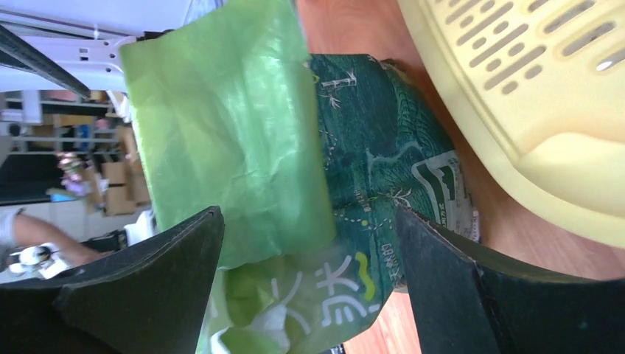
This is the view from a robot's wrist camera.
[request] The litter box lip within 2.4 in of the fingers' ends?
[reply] No.
